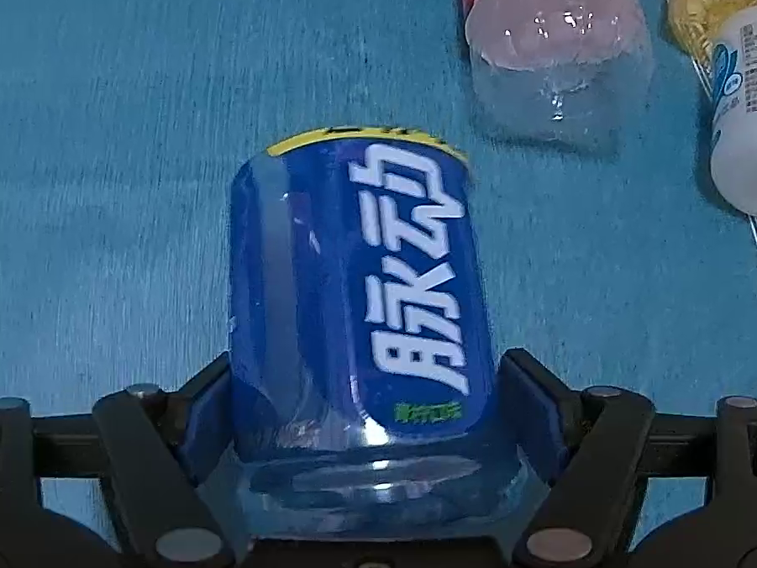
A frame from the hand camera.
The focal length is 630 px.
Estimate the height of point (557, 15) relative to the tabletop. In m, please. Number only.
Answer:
0.048
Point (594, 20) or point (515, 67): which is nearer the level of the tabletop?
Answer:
point (515, 67)
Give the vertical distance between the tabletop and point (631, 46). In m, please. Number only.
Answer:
0.044
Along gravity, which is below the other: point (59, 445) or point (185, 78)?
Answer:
point (185, 78)
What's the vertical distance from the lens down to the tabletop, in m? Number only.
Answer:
0.176
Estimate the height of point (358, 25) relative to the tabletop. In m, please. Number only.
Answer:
0.000
